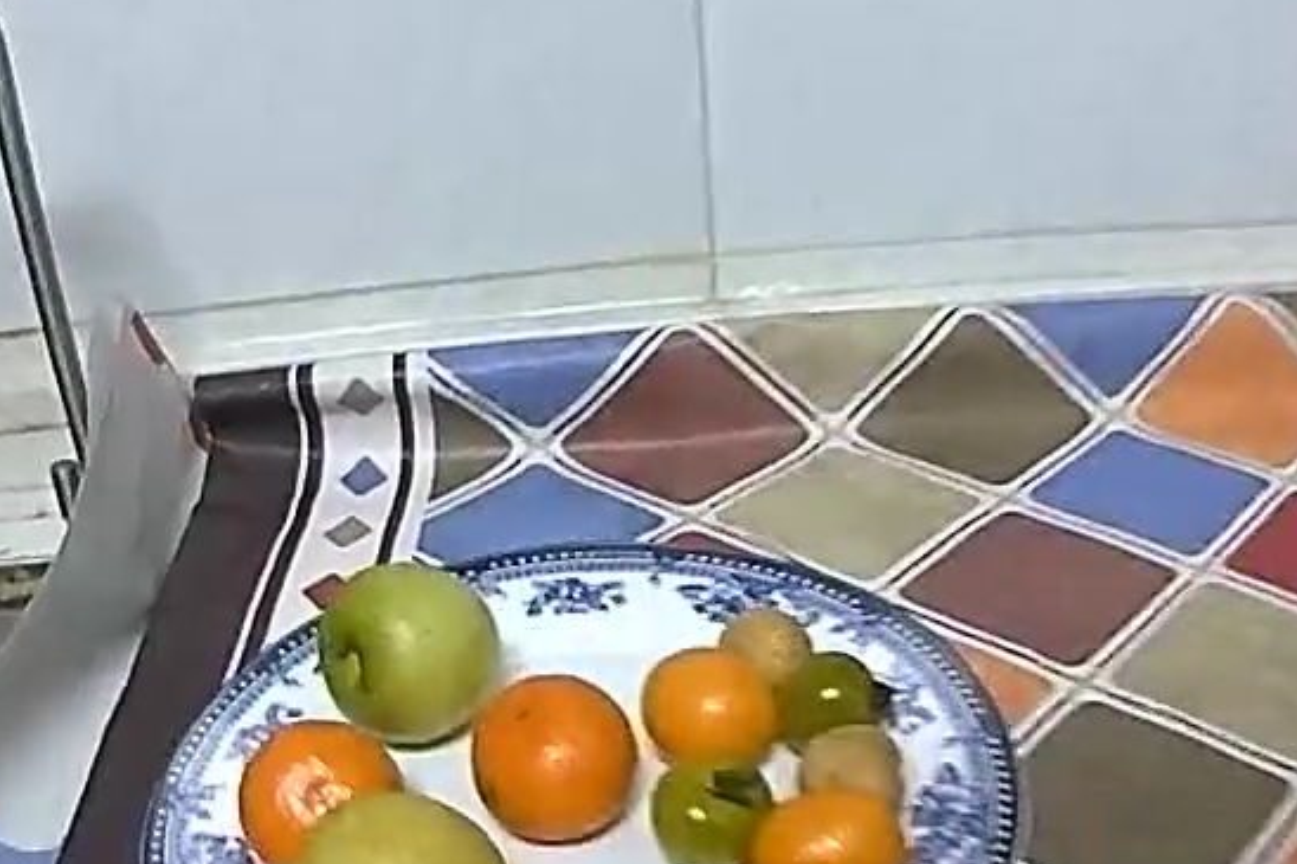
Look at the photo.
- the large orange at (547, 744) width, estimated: 0.04 meters
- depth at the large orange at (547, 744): 0.35 meters
